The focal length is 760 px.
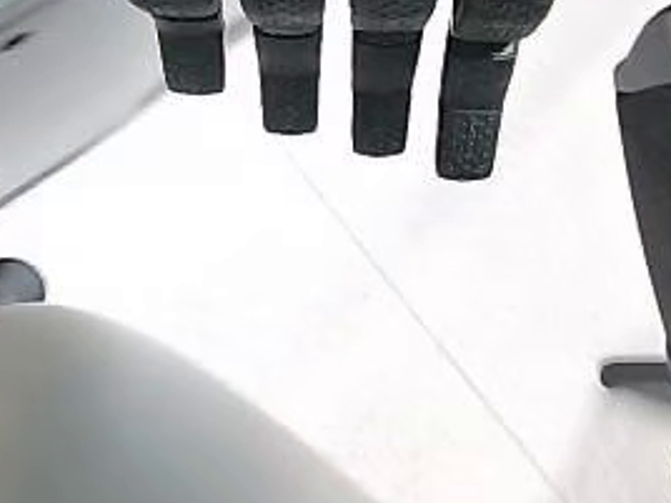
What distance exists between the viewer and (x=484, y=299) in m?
0.72

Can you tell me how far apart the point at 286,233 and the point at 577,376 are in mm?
325

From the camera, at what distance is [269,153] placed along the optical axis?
652 millimetres

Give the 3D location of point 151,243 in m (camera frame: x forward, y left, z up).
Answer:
(0.601, 0.145, 0.007)

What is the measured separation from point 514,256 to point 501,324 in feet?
0.22

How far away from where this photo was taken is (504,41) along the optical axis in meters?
0.13

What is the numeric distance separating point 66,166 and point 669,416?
0.63m

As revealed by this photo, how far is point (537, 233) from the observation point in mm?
764

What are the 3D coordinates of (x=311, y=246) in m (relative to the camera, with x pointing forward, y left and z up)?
(0.657, 0.020, 0.006)

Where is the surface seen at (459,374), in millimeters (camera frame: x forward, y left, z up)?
(700, -112, -109)

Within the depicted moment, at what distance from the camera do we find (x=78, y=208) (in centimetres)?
58.3

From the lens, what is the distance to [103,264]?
58.5 cm

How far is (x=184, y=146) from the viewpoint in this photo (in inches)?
24.44

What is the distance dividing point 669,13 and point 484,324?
25.82 inches

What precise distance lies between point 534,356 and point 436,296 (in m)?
0.12

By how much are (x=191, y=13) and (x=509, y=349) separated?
639 millimetres

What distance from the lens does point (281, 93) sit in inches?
6.14

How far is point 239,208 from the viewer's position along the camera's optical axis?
0.64 metres
